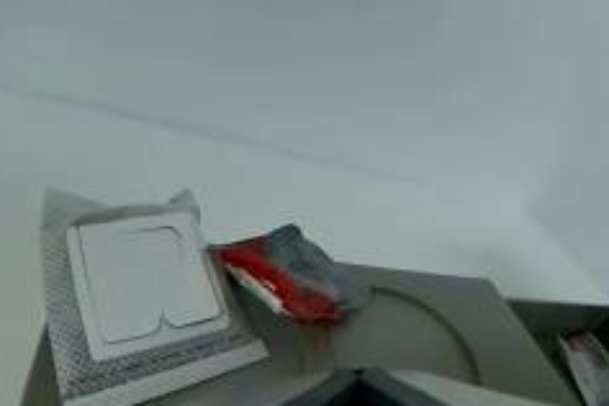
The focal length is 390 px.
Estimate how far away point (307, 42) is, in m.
0.40
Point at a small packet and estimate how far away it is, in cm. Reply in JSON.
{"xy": [265, 268], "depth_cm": 14.9}
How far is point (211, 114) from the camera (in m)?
0.41
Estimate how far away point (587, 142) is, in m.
0.61
